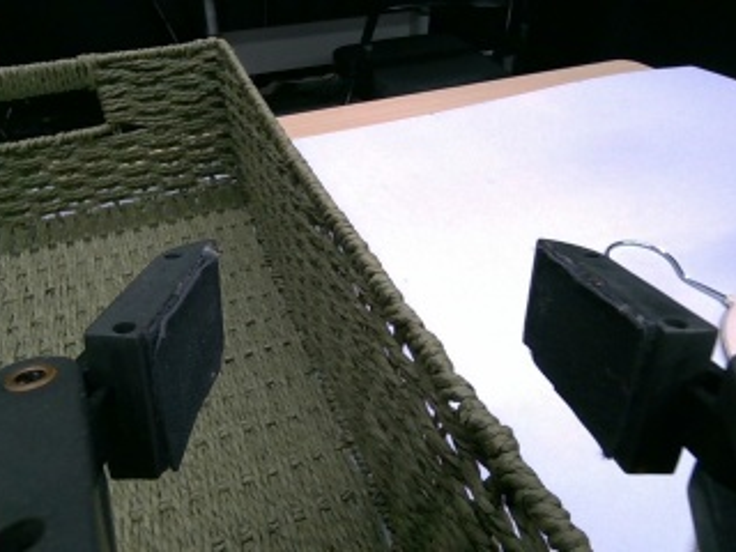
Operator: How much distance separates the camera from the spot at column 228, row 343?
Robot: 287 millimeters
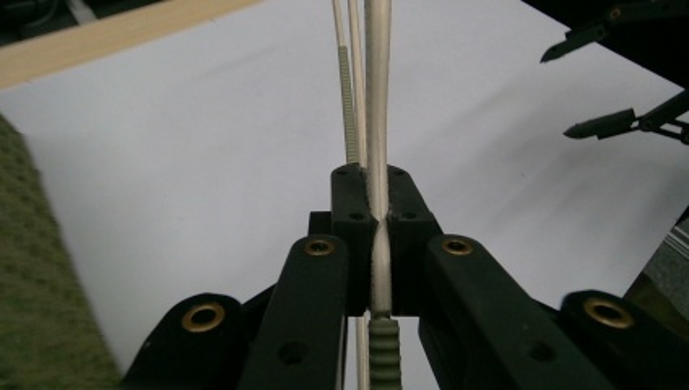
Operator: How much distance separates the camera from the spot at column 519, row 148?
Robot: 359 millimeters
